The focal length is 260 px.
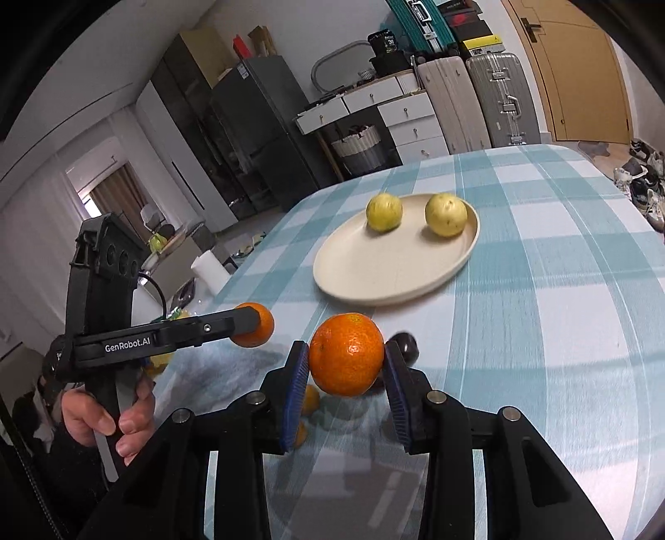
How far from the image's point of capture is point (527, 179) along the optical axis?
28.8 cm

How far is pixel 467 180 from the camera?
1.170ft

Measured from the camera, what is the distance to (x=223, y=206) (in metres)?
2.721

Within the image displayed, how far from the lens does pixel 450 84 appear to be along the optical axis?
104.1 centimetres

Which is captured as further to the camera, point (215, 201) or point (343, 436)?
point (215, 201)

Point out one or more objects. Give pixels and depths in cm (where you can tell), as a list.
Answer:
- paper roll (210, 270): 61.1 cm
- dark plum (405, 349)
- cream plate (395, 291)

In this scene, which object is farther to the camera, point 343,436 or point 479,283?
point 479,283

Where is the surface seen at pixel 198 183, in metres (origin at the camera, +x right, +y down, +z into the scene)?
(-1.791, -1.273, 2.561)

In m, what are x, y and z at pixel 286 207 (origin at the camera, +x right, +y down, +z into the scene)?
(-0.548, -0.761, 2.291)

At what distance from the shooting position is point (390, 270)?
0.273 m

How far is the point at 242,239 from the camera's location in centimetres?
234.3

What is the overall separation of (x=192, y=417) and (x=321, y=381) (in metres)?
0.060

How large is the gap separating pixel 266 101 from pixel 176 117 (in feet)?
4.639

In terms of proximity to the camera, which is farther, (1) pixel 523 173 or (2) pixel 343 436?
(1) pixel 523 173

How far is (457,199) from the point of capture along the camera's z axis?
0.793ft

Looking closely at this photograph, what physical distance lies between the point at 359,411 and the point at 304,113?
193.6cm

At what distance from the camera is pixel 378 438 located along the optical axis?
0.151m

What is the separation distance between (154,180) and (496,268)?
3.723 metres
